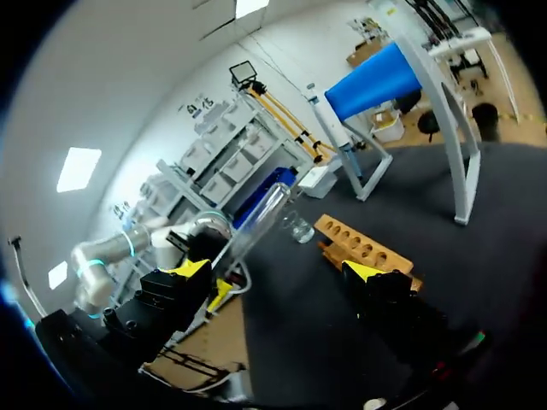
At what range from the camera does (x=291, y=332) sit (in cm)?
29.4

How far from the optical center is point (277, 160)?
96.33 inches

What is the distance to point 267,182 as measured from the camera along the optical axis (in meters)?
2.360

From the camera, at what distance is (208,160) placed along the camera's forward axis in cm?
174.8

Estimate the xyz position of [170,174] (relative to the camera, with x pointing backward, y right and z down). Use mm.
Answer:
(-1692, -1152, -267)

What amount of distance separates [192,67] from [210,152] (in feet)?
4.767

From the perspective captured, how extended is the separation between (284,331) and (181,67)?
2751 millimetres

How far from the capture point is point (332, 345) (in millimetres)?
212

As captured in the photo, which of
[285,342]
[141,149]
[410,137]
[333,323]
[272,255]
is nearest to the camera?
[333,323]

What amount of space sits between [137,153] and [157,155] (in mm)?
395

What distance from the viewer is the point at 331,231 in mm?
319

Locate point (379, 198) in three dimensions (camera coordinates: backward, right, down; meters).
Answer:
(-0.390, 0.251, -0.002)

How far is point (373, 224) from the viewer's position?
351mm

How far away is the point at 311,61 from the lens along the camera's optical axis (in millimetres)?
2294

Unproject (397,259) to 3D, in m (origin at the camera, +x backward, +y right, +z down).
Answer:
(-0.170, 0.142, 0.071)

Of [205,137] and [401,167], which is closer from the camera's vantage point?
[401,167]

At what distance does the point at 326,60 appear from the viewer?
7.643 ft

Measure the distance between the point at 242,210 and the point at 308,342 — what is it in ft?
6.981

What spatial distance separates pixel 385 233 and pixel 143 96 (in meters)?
2.579

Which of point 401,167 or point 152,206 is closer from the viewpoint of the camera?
point 401,167

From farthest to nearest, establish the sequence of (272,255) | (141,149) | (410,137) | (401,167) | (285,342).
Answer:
1. (141,149)
2. (410,137)
3. (272,255)
4. (401,167)
5. (285,342)

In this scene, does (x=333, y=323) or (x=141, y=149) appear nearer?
(x=333, y=323)

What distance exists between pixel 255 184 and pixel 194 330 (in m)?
2.555
